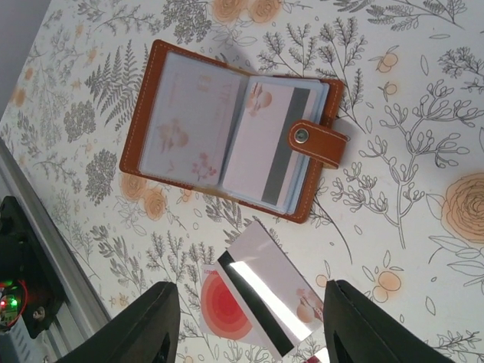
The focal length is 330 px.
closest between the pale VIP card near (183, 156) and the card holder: The card holder.
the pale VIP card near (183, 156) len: 9.3 cm.
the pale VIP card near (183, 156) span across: 5.9 cm.
